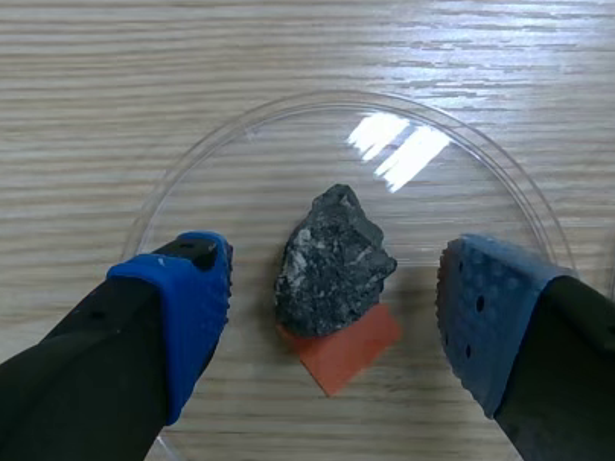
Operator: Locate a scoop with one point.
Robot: I can't answer that: there isn't a scoop in the photo.
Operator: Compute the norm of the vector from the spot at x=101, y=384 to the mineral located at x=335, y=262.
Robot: 4.6 centimetres
